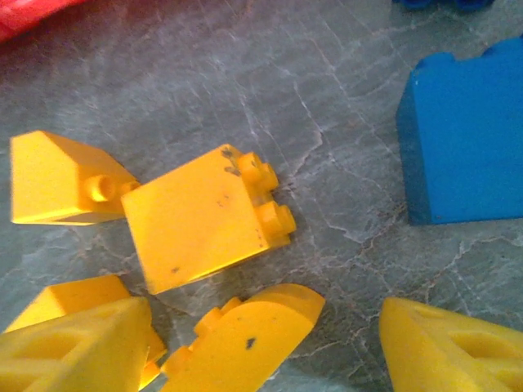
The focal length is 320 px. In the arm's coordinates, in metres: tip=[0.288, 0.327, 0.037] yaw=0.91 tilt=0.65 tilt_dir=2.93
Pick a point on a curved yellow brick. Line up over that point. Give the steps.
Curved yellow brick: pixel (245, 335)
Going straight down, the gripper lands at: (266, 313)
Offset right in the picture ≈ -0.002 m
Offset up in the picture ≈ -0.003 m
Picture right, in the arm's axes = (cos(yaw), sin(yaw)) = (cos(0.91), sin(0.91)) = (0.614, 0.790)
Picture up, in the arm's axes = (-sin(yaw), cos(yaw)) = (-0.790, 0.614)
Move = offset right × picture right + offset up × picture up = -0.002 × (0.614, 0.790) + (-0.003) × (-0.790, 0.614) = (0.001, -0.003) m
Target = tip + move = (0.288, 0.327) + (0.001, -0.003) = (0.289, 0.324) m
Distance to move = √(0.001² + (-0.003)²) = 0.003 m
Lined up already (within 0.02 m)? 0.003 < 0.02, so yes
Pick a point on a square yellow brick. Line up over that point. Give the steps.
Square yellow brick: pixel (200, 220)
Going straight down, the gripper lands at: (266, 313)
Offset right in the picture ≈ -0.016 m
Offset up in the picture ≈ 0.027 m
Picture right, in the arm's axes = (cos(yaw), sin(yaw)) = (cos(0.91), sin(0.91)) = (0.614, 0.790)
Picture up, in the arm's axes = (-sin(yaw), cos(yaw)) = (-0.790, 0.614)
Move = offset right × picture right + offset up × picture up = -0.016 × (0.614, 0.790) + 0.027 × (-0.790, 0.614) = (-0.031, 0.004) m
Target = tip + move = (0.288, 0.327) + (-0.031, 0.004) = (0.257, 0.331) m
Distance to move = √((-0.031)² + 0.004²) = 0.031 m
Lined up already (within 0.02 m)? 0.031 ≥ 0.02, so no
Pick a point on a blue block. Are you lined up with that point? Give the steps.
Blue block: pixel (462, 151)
Going straight down, the gripper lands at: (266, 313)
Offset right in the picture ≈ 0.051 m
Offset up in the picture ≈ 0.042 m
Picture right, in the arm's axes = (cos(yaw), sin(yaw)) = (cos(0.91), sin(0.91)) = (0.614, 0.790)
Picture up, in the arm's axes = (-sin(yaw), cos(yaw)) = (-0.790, 0.614)
Move = offset right × picture right + offset up × picture up = 0.051 × (0.614, 0.790) + 0.042 × (-0.790, 0.614) = (-0.002, 0.066) m
Target = tip + move = (0.288, 0.327) + (-0.002, 0.066) = (0.286, 0.393) m
Distance to move = √((-0.002)² + 0.066²) = 0.066 m
Lined up (within 0.02 m)? 0.066 ≥ 0.02, so no
